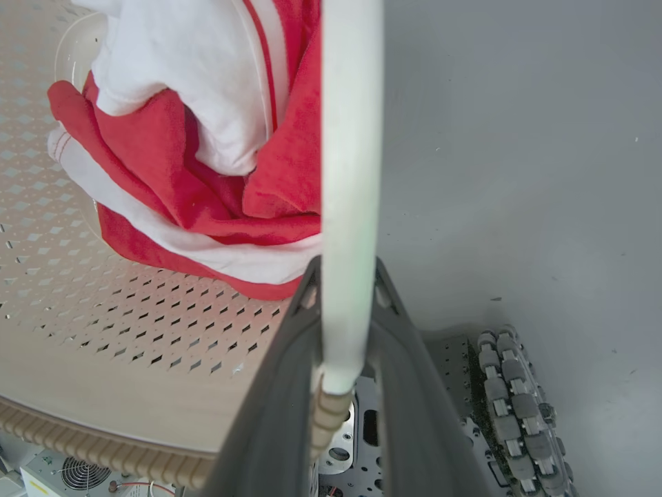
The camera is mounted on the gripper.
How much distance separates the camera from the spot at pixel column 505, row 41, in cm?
Around 34.0 centimetres.
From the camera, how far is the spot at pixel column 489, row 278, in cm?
Around 41.9 centimetres.
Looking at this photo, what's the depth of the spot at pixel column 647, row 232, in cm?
Around 34.7 centimetres.
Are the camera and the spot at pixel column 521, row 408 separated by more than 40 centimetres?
No.
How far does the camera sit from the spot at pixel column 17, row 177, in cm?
Around 24.7 centimetres.
